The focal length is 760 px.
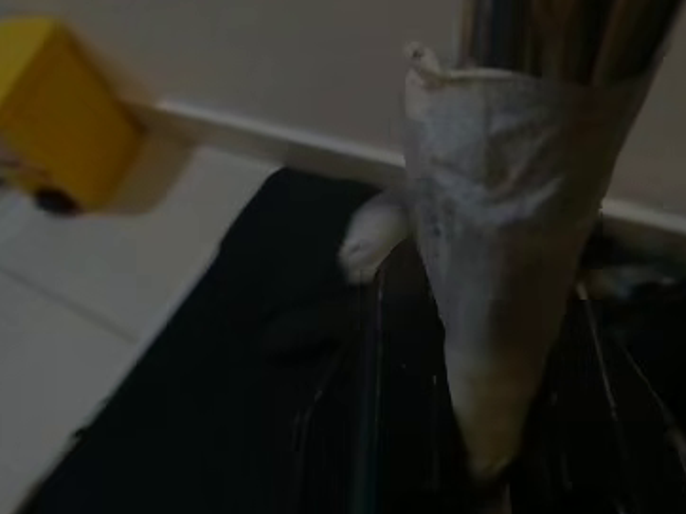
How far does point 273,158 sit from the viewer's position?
1.025m

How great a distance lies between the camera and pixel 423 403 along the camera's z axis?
6.6 centimetres

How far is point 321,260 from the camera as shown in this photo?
90.9cm

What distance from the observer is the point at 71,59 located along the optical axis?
106.4 cm

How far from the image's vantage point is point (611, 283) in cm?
72.8

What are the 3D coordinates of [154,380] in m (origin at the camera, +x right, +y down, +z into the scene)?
(-0.217, 0.142, 0.922)

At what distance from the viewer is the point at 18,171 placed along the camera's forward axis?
1.094 meters

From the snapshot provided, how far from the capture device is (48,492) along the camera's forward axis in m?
0.904

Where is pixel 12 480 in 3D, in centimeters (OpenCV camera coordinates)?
(-37.6, 25.4, 93.0)

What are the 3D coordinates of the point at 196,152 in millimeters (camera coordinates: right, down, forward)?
(-211, -152, 1113)

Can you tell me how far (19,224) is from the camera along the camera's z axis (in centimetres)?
116.9

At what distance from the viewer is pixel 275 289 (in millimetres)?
917

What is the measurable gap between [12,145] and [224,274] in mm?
338
